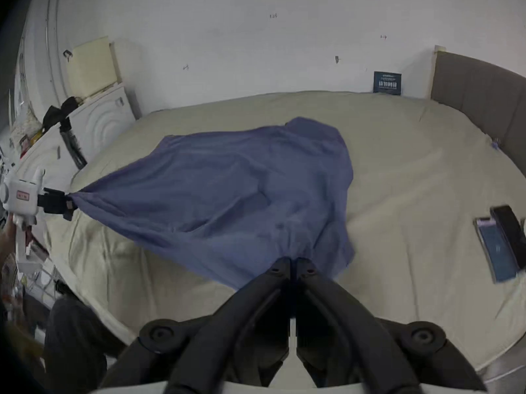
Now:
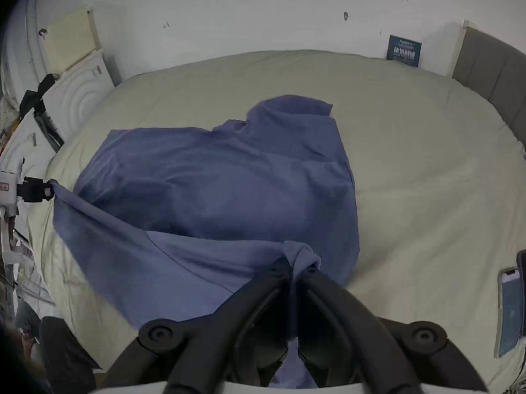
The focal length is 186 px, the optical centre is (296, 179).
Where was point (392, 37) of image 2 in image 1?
[376, 73]
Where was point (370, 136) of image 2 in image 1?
[359, 144]
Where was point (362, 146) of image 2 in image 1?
[354, 150]
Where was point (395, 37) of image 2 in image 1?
[378, 73]
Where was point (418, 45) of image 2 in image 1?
[399, 75]
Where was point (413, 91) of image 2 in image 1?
[393, 113]
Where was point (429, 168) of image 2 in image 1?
[402, 159]
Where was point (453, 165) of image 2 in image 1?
[421, 155]
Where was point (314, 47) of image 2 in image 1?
[313, 88]
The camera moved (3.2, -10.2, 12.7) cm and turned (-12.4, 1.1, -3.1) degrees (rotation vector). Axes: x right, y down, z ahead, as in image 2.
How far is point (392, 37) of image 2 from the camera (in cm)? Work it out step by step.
In image 1: (376, 73)
Lens distortion: too large to triangulate
Depth ≈ 63.9 cm
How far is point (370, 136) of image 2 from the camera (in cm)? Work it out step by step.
In image 1: (359, 144)
Lens distortion: too large to triangulate
Depth ≈ 30.3 cm
